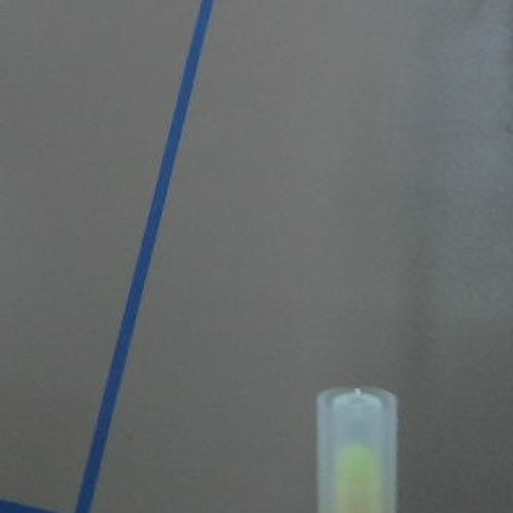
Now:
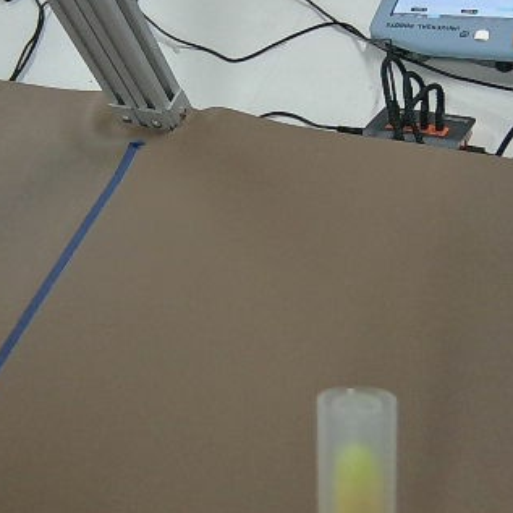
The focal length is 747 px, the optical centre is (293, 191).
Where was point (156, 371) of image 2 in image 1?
out of view
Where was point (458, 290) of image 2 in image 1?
[74, 112]
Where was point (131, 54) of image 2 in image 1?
out of view
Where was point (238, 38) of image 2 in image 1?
out of view
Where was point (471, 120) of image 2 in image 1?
out of view
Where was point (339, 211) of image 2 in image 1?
out of view
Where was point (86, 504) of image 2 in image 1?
out of view
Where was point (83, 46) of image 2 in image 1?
out of view
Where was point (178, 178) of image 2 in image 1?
out of view
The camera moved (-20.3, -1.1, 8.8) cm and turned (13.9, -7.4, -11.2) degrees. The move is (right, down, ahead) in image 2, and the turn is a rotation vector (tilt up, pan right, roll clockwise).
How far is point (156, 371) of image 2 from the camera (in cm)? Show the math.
Match in image 1: out of view, so can't triangulate
Depth ≈ 52.4 cm
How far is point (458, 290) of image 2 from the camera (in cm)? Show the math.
Match in image 1: (74, 112)
Lens distortion: small
Without the rotation = (74, 112) rotated by (-13.9, 7.4, 11.2) degrees = (177, 262)
Disparity in x = 177 − 458 = -281 px
Pixels from centre = 177 − 293 = -116 px
Depth = (focal length × move right − pixels from centre × move ahead) / disparity = (747 × (-20.3) − (-116) × 8.8) / (-281) = (-15164.1 − (-1020.8)) / (-281) = -14143.3 / (-281) = 50.3 cm
